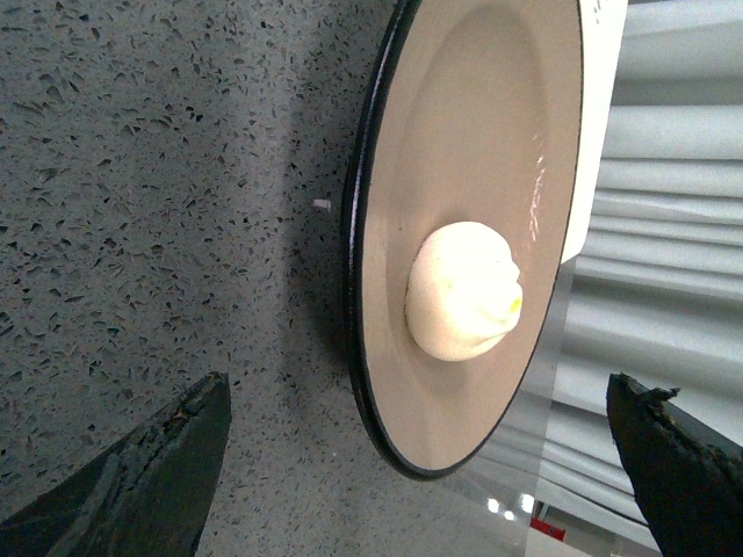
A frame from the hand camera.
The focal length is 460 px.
1. how far is the cream-white bun away from the gripper tips
Answer in centimeters. Reply in plain English.
Straight-line range from the fingertips to the cream-white bun: 8 cm.
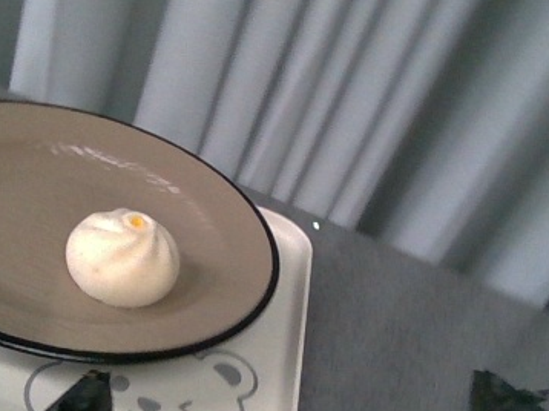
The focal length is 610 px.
2. how far is the cream-white bun away from the gripper tips
Answer in centimeters. Reply in plain English.
Straight-line range from the fingertips to the cream-white bun: 22 cm.
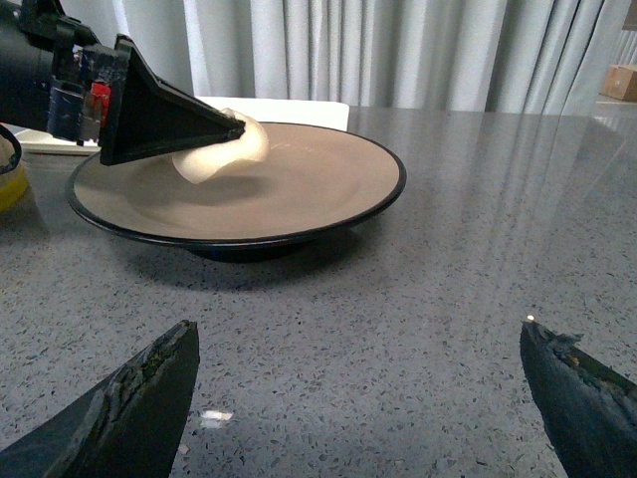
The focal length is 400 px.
3. how far is the black-rimmed beige plate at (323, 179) away from the gripper tips
Answer in centimeters. Reply in plain English.
Straight-line range from the fingertips to the black-rimmed beige plate: 23 cm.
